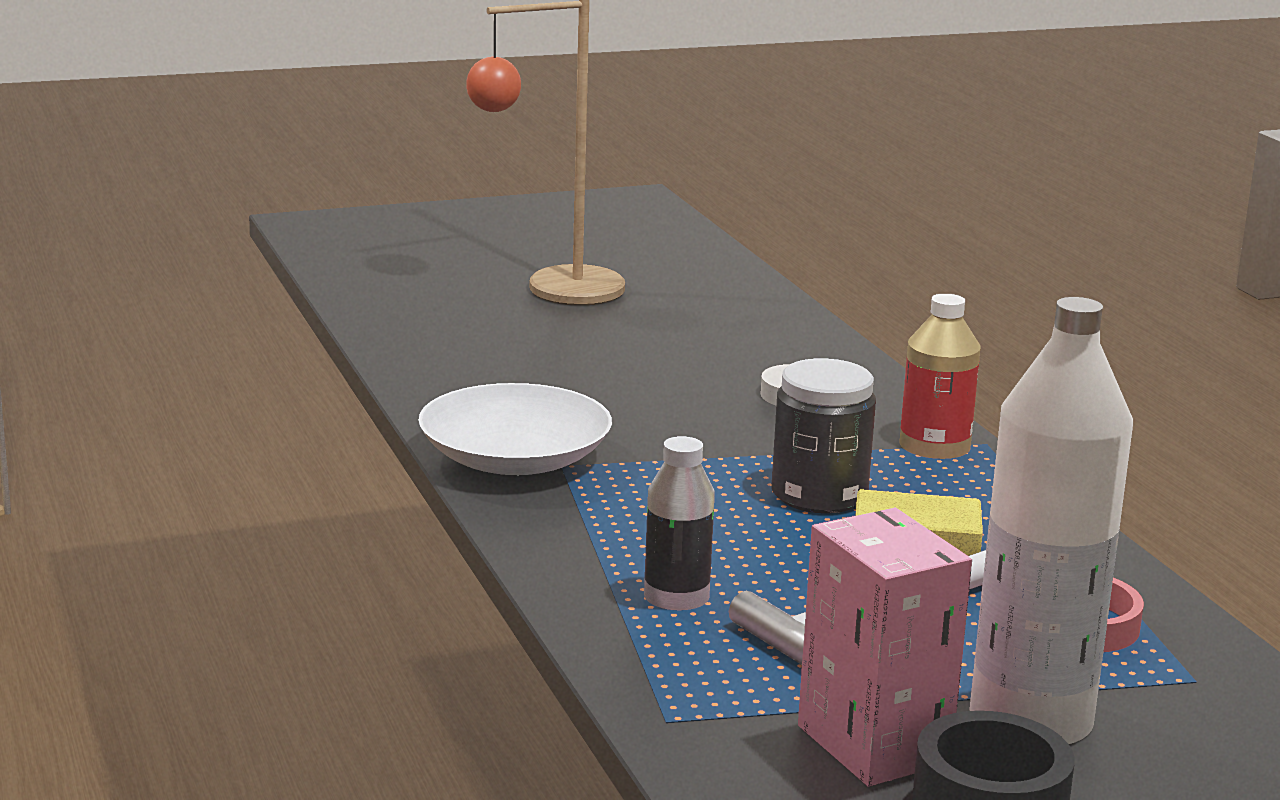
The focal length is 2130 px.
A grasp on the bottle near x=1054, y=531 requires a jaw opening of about 9cm.
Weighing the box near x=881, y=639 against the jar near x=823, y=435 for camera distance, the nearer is the box.
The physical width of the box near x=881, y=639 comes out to 11cm.
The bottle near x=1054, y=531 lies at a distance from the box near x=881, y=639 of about 14cm.
